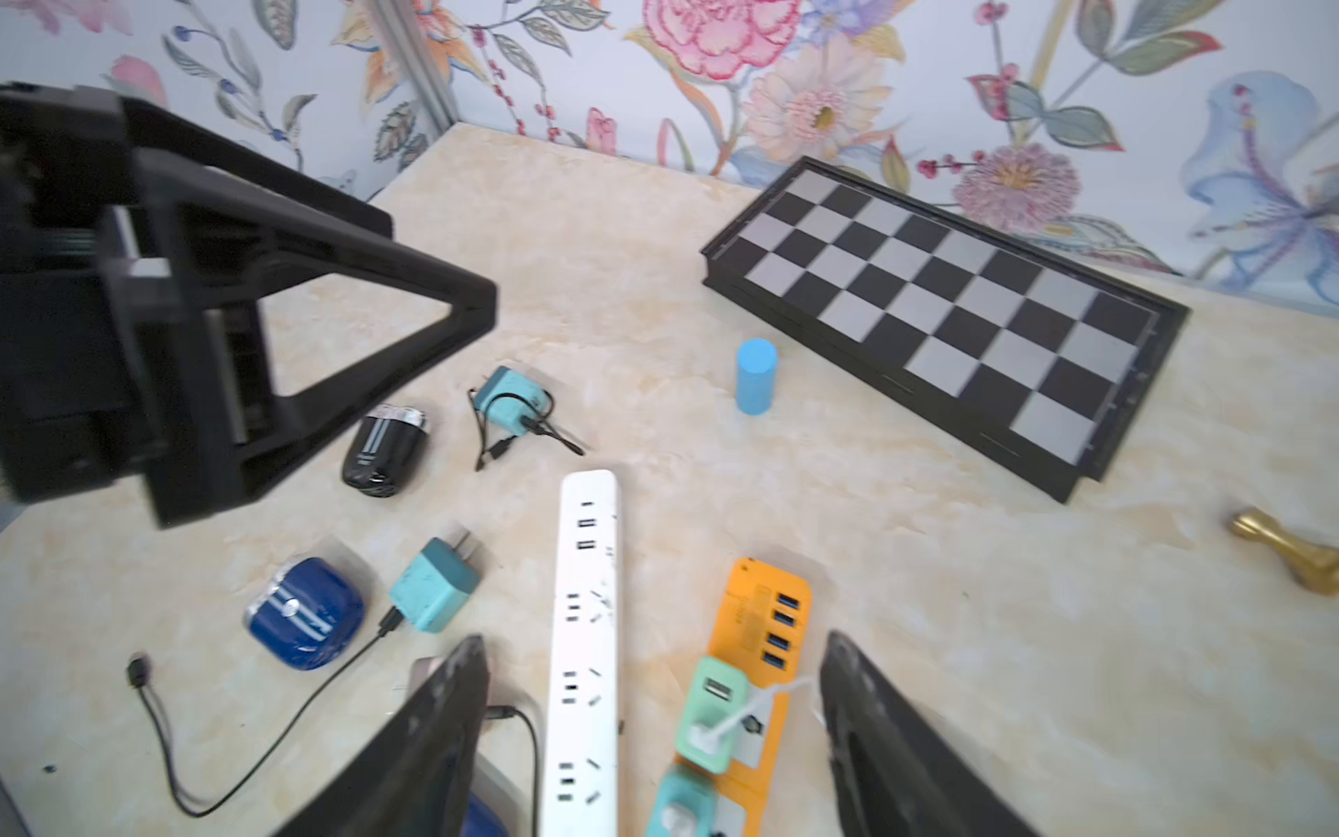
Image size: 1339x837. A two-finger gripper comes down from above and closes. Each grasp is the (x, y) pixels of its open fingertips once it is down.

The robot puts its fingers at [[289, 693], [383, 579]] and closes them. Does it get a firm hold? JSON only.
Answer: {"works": true}

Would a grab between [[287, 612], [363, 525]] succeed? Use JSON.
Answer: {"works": false, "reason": "finger_hits_object"}

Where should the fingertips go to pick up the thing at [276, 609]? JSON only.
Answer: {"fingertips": [[280, 666], [361, 570]]}

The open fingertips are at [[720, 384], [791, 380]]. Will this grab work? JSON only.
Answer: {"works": true}

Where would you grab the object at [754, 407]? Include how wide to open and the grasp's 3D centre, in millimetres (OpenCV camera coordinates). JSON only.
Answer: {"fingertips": [[725, 379], [788, 385]], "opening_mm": 49, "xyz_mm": [79, -14, 364]}

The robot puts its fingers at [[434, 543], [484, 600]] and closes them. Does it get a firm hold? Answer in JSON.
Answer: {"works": true}

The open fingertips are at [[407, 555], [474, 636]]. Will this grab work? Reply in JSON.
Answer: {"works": true}

